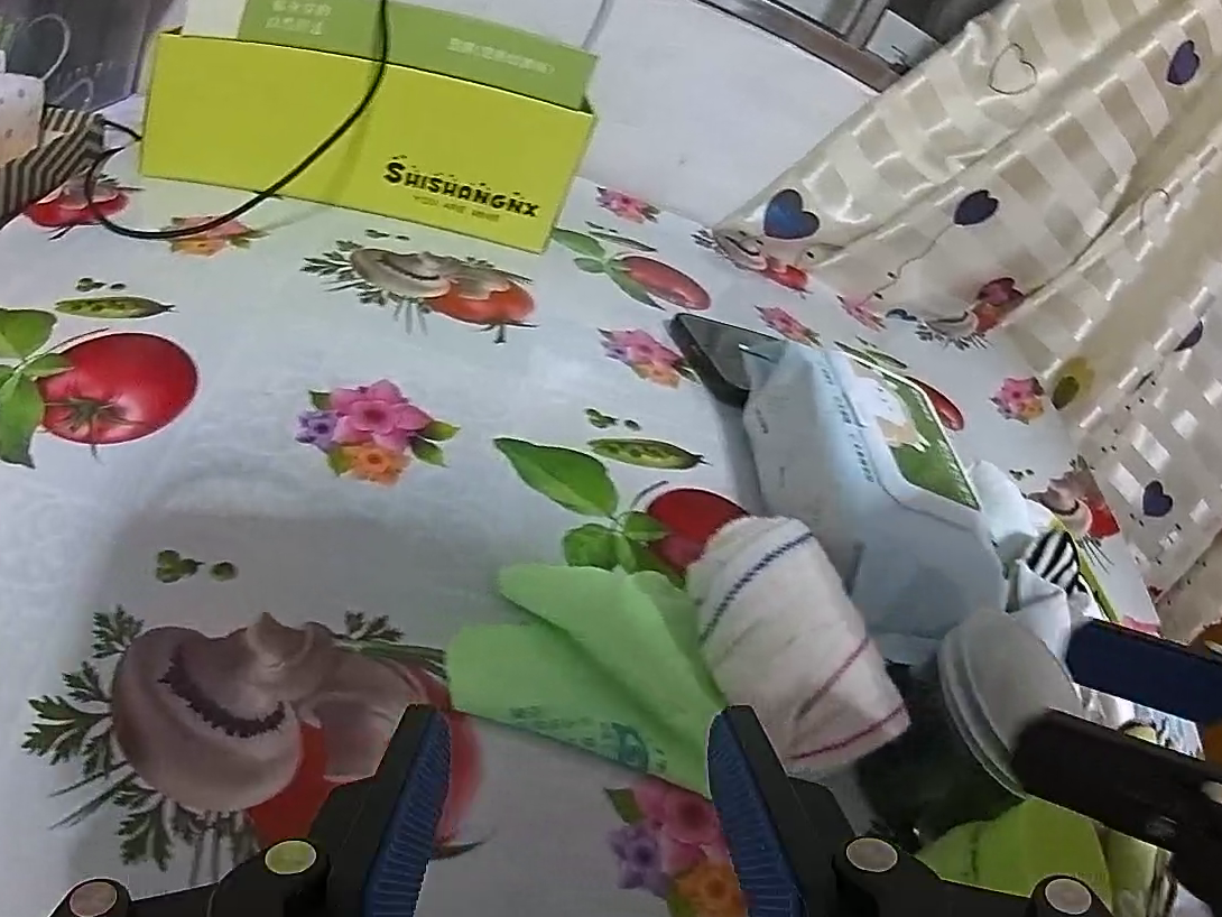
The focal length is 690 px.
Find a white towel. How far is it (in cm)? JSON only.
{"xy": [792, 654], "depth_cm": 18.4}
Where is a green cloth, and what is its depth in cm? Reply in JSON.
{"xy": [605, 674], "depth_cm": 19.9}
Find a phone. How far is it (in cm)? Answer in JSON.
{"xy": [711, 344], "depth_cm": 37.0}
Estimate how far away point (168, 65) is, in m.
0.272
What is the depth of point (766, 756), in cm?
10.2
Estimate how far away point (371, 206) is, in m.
0.364
